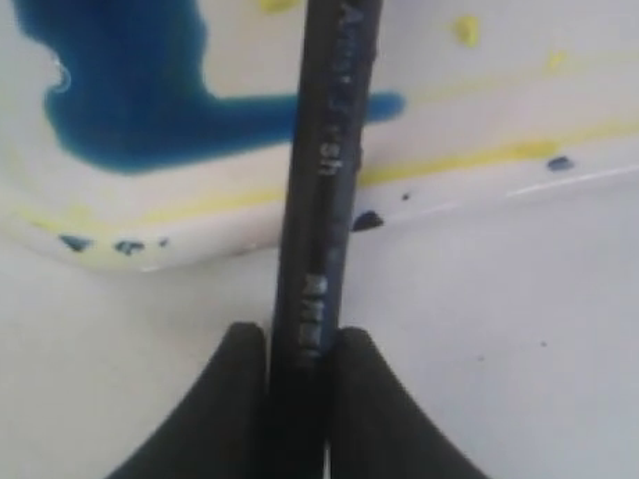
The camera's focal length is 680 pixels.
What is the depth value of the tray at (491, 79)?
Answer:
13 centimeters.
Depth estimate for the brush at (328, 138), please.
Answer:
10 centimeters.
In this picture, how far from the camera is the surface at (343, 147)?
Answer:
10 centimeters.
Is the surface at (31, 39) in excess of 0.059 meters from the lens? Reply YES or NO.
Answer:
YES.
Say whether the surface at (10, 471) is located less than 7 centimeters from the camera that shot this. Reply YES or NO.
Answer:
NO.
